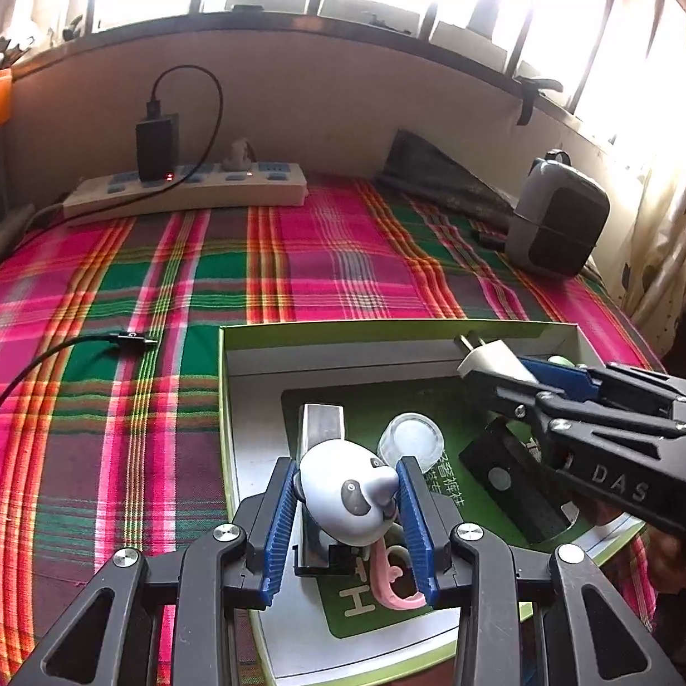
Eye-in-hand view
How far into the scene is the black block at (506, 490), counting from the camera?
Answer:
About 14.3 cm from the camera.
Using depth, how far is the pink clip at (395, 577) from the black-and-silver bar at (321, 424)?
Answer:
Just about 7.3 cm.
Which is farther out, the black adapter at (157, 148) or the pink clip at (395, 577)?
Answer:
The black adapter, by depth.
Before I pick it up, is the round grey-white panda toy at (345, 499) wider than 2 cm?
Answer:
Yes
